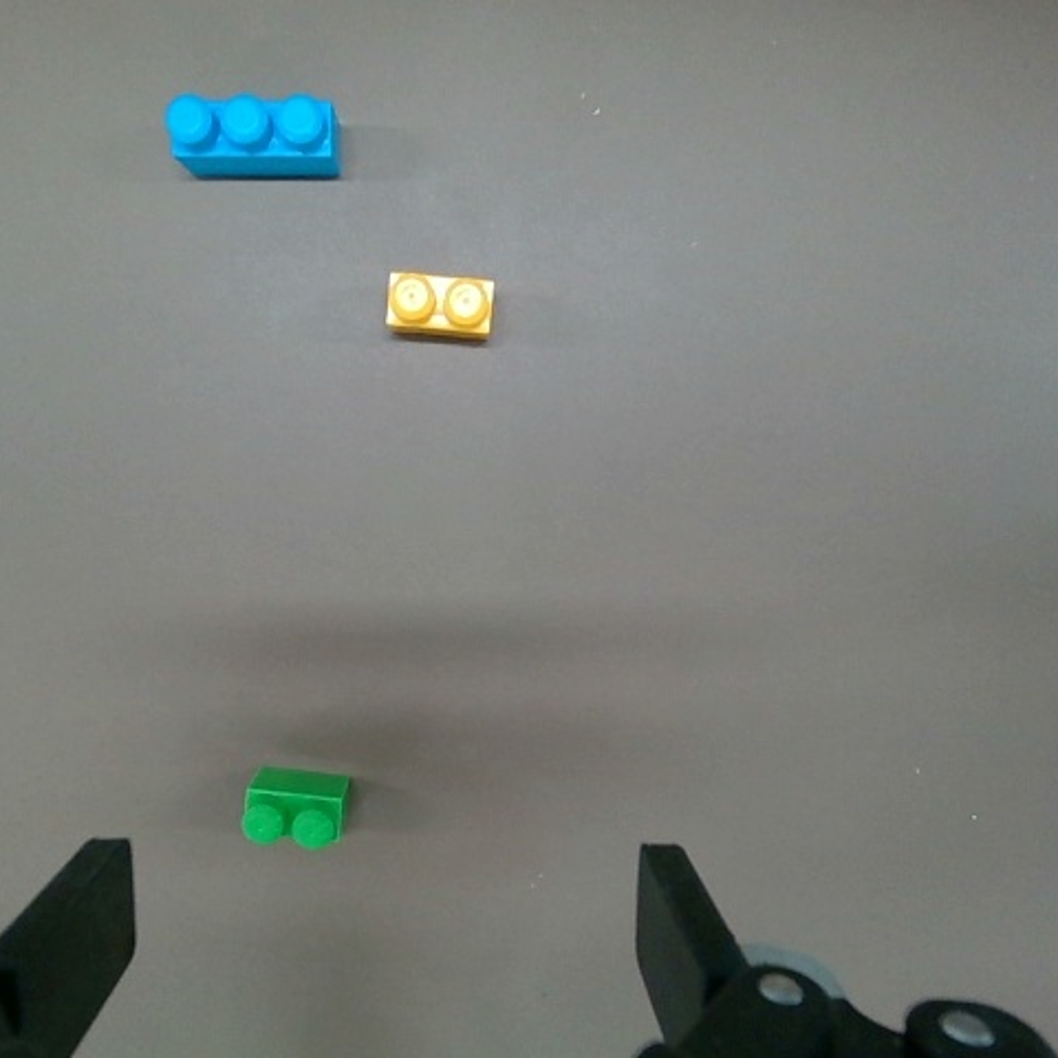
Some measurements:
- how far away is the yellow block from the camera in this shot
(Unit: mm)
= 497
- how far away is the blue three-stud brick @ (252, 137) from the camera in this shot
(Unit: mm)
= 480
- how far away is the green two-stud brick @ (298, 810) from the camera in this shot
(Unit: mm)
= 545
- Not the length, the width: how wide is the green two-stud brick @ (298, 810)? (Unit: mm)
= 65
